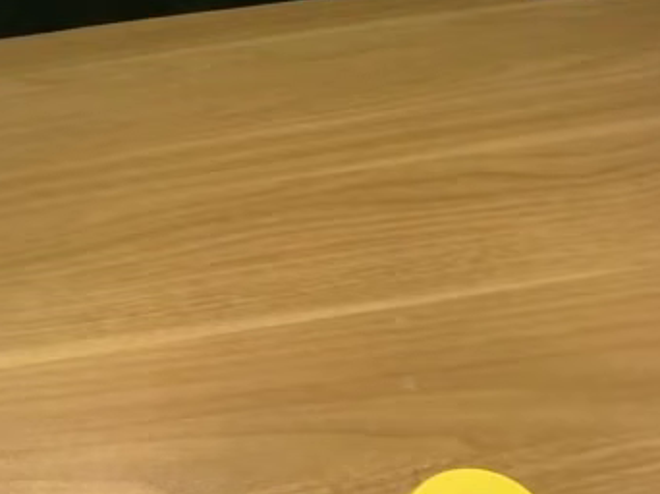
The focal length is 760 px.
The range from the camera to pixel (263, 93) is 474 mm.
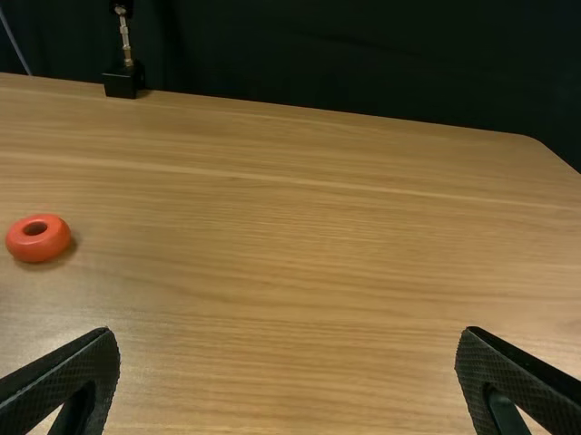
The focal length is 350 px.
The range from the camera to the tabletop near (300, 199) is 387 mm.
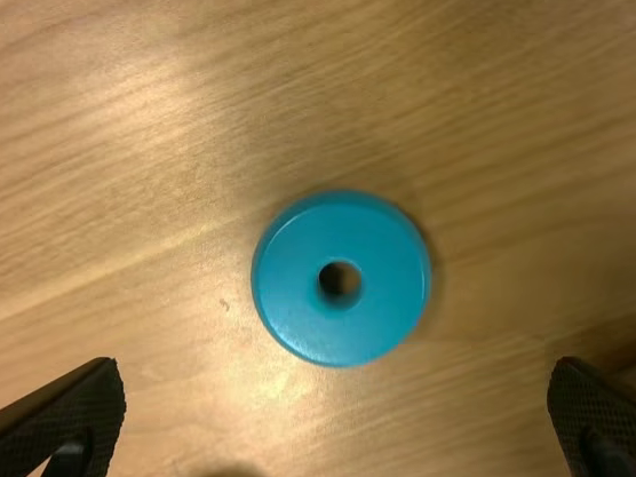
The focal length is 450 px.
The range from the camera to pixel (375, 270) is 150 mm.
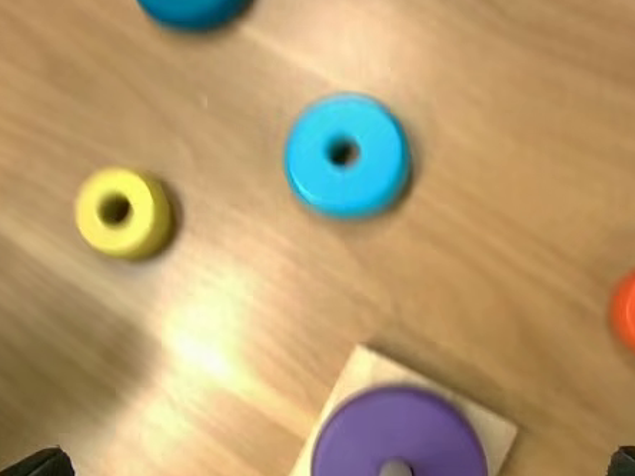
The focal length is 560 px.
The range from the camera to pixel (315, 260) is 290 mm.
